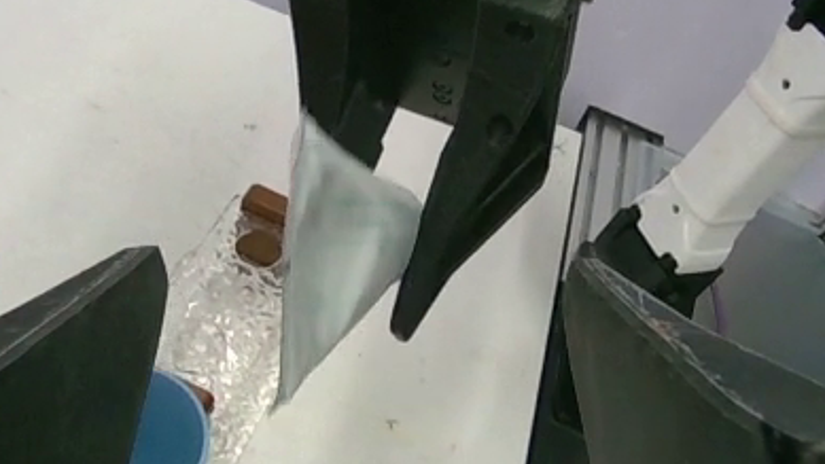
<question>Left or right: where is the blue cup near (168, 458) relative to the jaws?</question>
<answer>left</answer>
<question>Given the gripper's current pointing direction, how far ahead of the fingertips is the blue cup near (168, 458) (cm)? Number only.</question>
<answer>10.1</answer>
